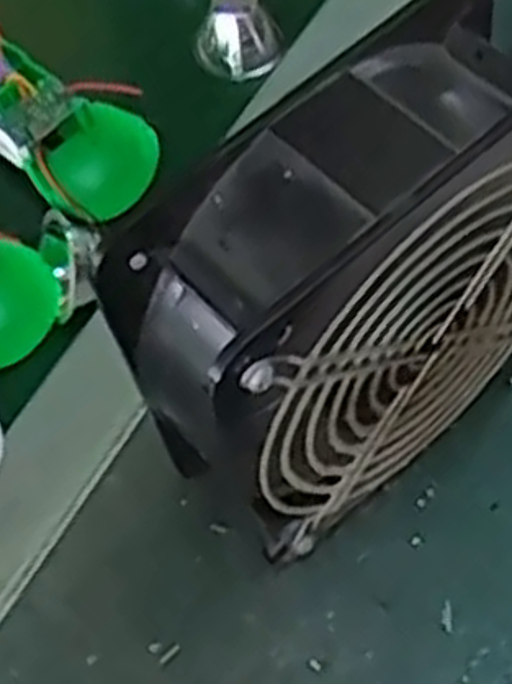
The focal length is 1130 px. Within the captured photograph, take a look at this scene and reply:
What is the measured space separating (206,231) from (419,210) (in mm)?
55

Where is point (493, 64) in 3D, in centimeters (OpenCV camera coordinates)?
(6.6, -7.7, 31.3)

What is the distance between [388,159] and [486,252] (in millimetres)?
54

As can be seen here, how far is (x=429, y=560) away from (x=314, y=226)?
0.489ft

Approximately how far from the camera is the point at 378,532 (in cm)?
38.9

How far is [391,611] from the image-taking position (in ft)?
1.233

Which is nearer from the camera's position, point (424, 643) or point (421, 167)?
point (421, 167)

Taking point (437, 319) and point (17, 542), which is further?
point (17, 542)

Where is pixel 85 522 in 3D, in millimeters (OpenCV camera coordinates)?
(-61, 65, 406)

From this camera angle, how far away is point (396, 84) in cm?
30.1

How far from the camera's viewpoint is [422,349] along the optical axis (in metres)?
0.336

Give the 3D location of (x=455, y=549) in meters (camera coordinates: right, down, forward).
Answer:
(0.069, 0.071, 0.383)

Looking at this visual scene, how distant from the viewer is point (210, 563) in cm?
39.1

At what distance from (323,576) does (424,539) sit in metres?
0.037

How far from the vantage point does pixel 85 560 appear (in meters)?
0.400

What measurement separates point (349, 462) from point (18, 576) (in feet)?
0.426

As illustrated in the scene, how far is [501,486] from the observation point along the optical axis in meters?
0.393

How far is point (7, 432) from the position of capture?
42.6 centimetres

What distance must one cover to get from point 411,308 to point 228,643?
138 mm

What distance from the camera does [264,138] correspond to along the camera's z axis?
289mm

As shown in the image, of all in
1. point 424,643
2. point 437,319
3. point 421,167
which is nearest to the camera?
point 421,167

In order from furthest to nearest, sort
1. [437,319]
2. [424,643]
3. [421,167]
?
1. [424,643]
2. [437,319]
3. [421,167]

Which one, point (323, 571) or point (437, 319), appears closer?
point (437, 319)
